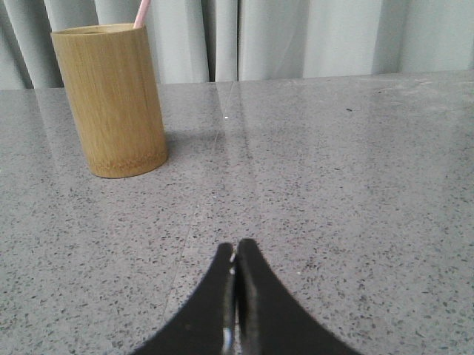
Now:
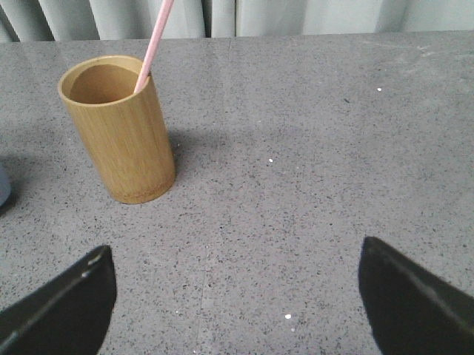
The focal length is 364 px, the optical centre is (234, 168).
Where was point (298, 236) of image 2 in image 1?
[303, 196]
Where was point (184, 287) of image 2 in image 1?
[163, 238]
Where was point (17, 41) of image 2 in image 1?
[31, 87]
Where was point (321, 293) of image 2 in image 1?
[334, 240]
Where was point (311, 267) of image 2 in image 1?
[320, 219]
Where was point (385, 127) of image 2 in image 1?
[392, 123]
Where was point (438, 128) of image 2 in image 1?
[448, 122]
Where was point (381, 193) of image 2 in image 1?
[396, 164]
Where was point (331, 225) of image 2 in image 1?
[341, 187]
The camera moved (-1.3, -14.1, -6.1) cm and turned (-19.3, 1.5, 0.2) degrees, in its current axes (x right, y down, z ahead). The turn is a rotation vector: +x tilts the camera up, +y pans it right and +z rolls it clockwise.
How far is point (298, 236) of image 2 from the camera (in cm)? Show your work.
Match in image 1: (303, 196)
Lens distortion: small
With the camera's turn undone = (303, 196) rotated by (19.3, -1.5, -0.2) degrees = (295, 71)
Shift in y = 71 - 236 = -165 px
Pixels from centre = 71 - 168 = -97 px
Depth = (focal length * move down - pixels from centre * move ahead) / shift = (364 * (-14.1) - (-97) * (-6.1)) / (-165) = (-5132.4 - 591.7) / (-165) = -5724.1 / (-165) = 34.7 cm
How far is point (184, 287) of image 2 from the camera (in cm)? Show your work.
Match in image 1: (163, 238)
Lens distortion: small
With the camera's turn undone = (163, 238) rotated by (19.3, -1.5, -0.2) degrees = (154, 114)
Shift in y = 114 - 287 = -173 px
Pixels from centre = 114 - 168 = -54 px
Depth = (focal length * move down - pixels from centre * move ahead) / shift = (364 * (-14.1) - (-54) * (-6.1)) / (-173) = (-5132.4 - 329.4) / (-173) = -5461.8 / (-173) = 31.6 cm
